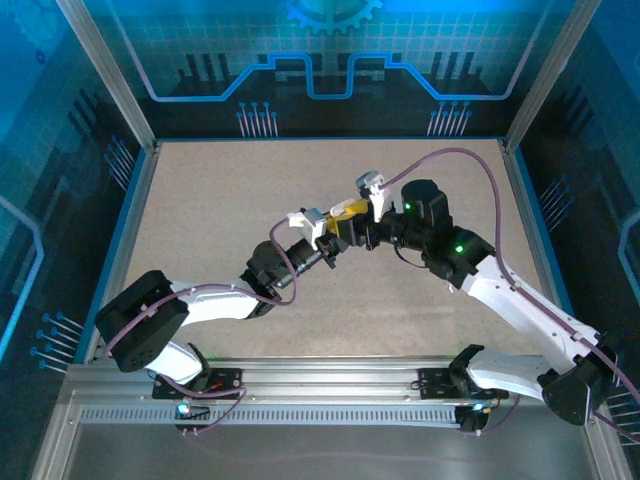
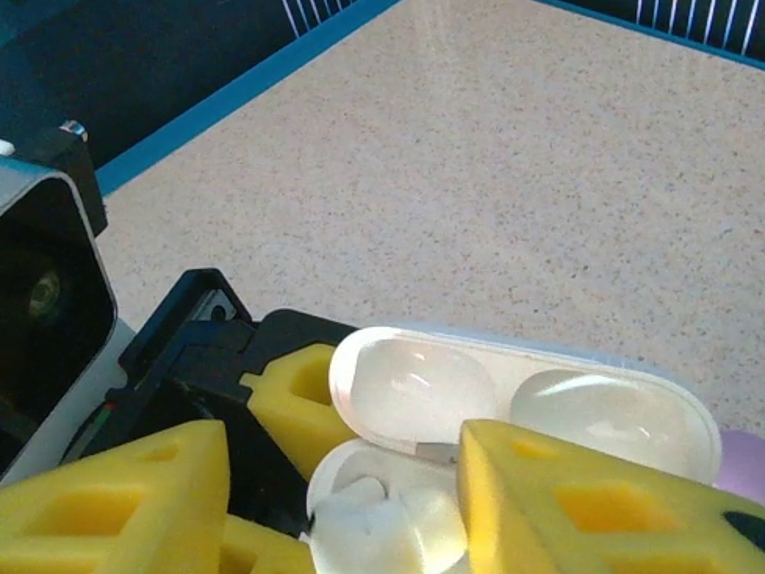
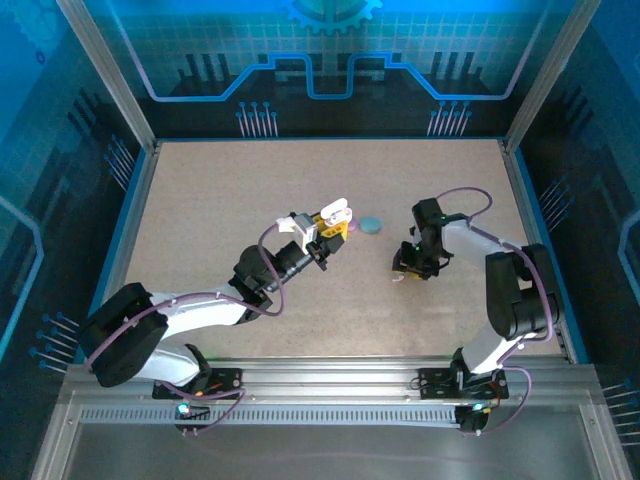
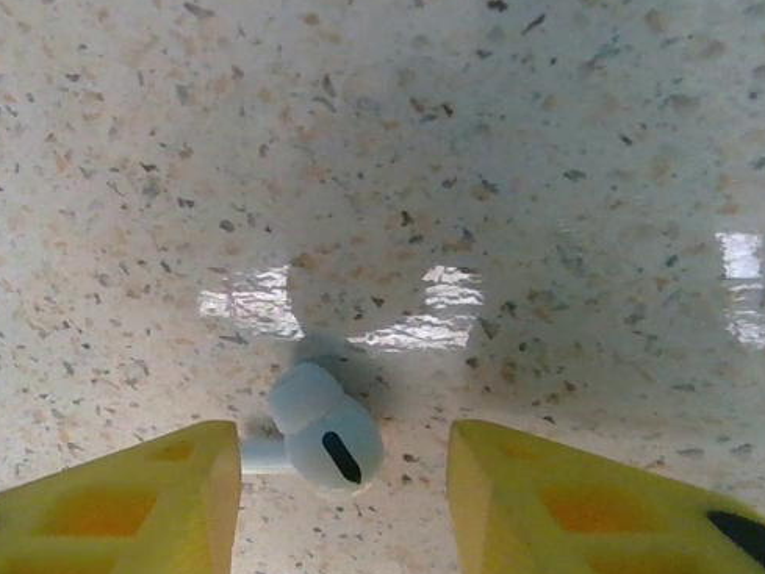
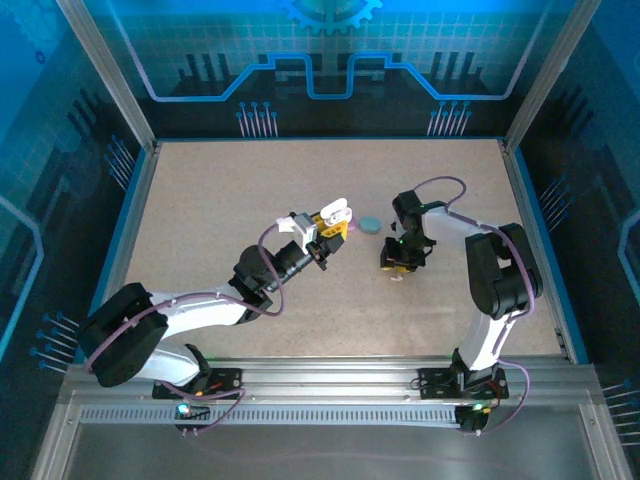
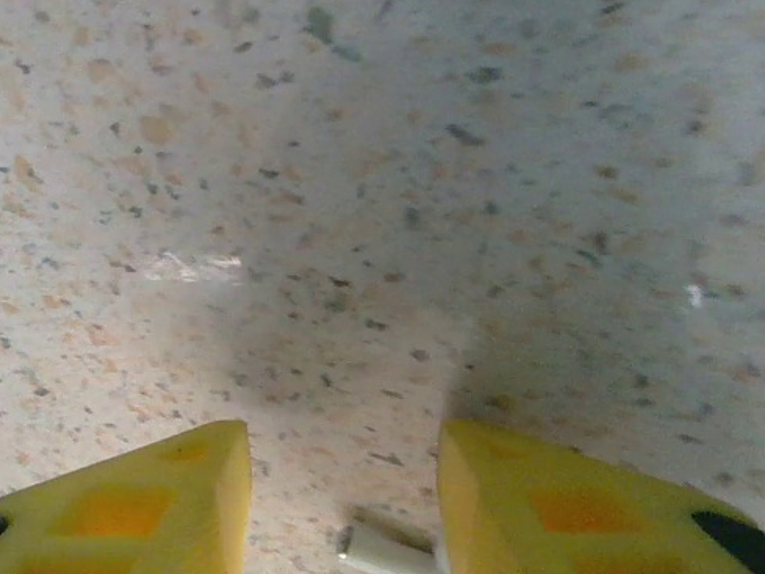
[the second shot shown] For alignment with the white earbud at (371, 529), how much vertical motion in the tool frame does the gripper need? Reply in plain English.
The up/down move of the end effector in its own frame that lines it up with the white earbud at (371, 529) is 0.5cm down.
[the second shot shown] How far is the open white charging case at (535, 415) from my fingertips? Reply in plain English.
The open white charging case at (535, 415) is located 3.0cm from the end effector's fingertips.
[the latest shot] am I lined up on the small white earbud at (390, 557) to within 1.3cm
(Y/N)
N
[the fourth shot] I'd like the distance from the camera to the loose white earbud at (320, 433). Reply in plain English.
Along the camera's viewing axis, the loose white earbud at (320, 433) is 9.8cm out.
